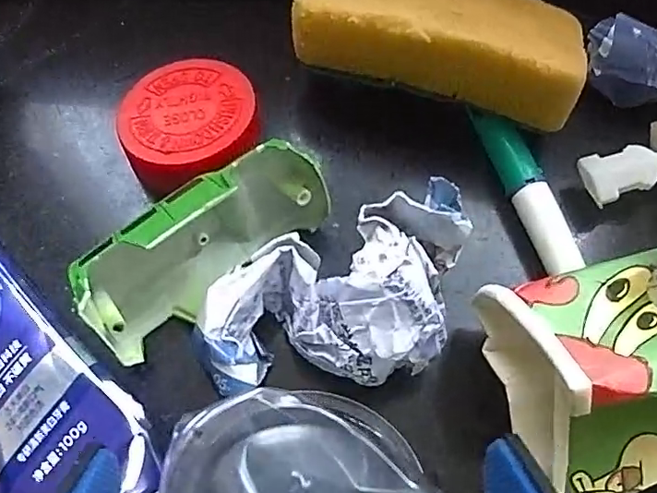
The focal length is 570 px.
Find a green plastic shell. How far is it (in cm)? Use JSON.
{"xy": [209, 244], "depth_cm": 16.1}
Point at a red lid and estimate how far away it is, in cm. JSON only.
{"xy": [187, 119], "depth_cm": 18.2}
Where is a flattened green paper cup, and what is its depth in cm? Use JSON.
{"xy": [624, 345], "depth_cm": 11.5}
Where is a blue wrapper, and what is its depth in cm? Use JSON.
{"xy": [642, 54], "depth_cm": 17.5}
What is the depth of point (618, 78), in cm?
18.5
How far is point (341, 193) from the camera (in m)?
0.19
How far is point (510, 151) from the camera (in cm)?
17.9
